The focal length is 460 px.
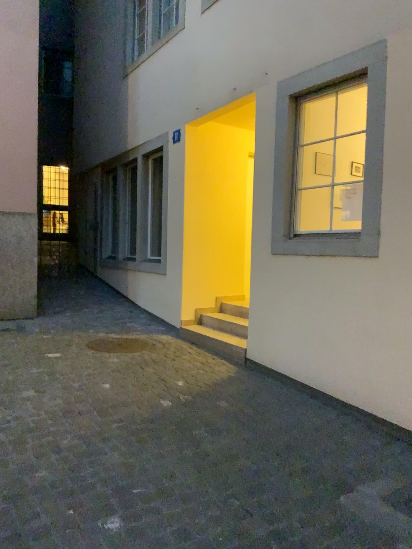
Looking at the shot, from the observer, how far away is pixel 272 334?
4191 millimetres

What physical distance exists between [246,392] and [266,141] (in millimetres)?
2226

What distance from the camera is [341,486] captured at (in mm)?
2504

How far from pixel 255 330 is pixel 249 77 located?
8.13ft

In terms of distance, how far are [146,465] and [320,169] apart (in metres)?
3.27

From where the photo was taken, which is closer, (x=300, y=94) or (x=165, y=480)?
(x=165, y=480)

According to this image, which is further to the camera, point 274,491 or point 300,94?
point 300,94

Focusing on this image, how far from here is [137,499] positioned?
7.27ft

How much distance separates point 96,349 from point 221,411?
1.78 metres

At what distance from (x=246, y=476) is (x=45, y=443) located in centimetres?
117

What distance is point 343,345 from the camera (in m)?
3.53

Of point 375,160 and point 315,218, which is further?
point 315,218

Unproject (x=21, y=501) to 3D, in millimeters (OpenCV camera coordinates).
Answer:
(-853, 1084, 2121)

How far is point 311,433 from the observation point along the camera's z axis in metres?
3.09

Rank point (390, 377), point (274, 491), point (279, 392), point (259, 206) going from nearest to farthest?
point (274, 491) < point (390, 377) < point (279, 392) < point (259, 206)

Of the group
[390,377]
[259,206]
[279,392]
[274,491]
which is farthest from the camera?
[259,206]

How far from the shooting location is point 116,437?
2.81 m

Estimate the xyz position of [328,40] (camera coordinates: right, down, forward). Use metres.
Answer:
(0.98, -1.81, 3.62)

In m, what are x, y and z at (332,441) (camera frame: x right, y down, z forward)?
(0.84, 1.14, 3.00)

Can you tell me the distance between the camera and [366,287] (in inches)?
132

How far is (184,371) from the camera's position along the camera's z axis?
417 centimetres

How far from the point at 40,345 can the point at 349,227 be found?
315 centimetres

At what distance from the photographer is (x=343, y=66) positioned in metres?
3.52
